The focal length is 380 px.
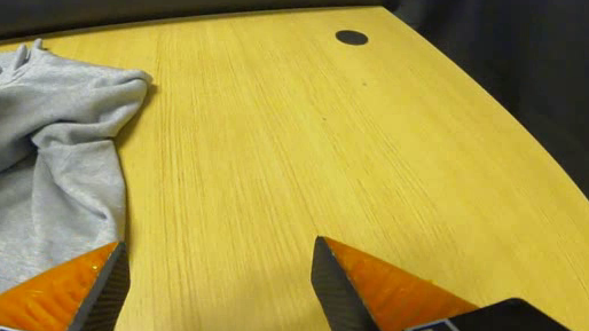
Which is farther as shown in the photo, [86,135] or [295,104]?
[295,104]

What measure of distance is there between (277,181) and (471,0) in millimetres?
717

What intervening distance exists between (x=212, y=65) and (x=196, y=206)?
268 millimetres

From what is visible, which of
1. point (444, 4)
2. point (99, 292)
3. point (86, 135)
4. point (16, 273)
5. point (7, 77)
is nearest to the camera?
point (99, 292)

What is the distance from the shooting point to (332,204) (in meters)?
0.338

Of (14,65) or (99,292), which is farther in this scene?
(14,65)

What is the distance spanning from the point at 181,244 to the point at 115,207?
0.067 meters

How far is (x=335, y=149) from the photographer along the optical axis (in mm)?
390

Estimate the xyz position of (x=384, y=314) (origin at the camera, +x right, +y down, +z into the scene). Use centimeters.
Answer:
(2.9, 5.2, 10.3)

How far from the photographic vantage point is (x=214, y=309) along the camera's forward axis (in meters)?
0.254

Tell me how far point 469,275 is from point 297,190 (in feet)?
0.611

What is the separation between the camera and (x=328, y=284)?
0.141m

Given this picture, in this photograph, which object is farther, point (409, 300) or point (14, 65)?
point (14, 65)

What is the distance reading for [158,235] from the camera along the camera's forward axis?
29.3cm

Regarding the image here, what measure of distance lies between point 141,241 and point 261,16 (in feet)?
1.704

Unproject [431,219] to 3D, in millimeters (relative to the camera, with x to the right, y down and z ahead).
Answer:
(130, 62, 332)

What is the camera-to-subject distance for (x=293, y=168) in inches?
14.38

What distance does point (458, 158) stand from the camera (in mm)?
392

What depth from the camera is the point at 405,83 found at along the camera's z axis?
495mm

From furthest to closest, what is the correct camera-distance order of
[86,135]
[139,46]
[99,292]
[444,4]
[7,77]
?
[444,4] > [139,46] > [7,77] > [86,135] > [99,292]

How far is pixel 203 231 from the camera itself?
11.90 inches

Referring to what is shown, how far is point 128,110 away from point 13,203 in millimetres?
174

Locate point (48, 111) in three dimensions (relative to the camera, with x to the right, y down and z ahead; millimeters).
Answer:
(-234, -50, 292)
